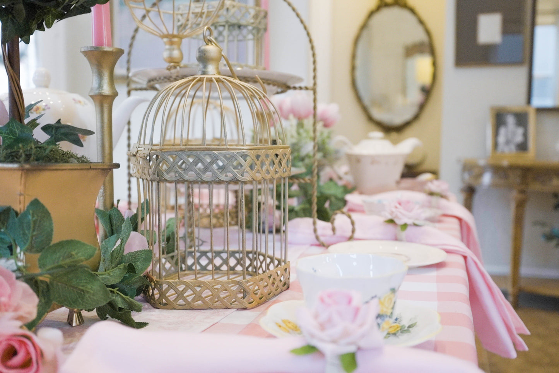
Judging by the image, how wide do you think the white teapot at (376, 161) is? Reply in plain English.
Maybe 0.20 m.
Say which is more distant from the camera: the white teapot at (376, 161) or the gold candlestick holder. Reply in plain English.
The more distant is the white teapot.
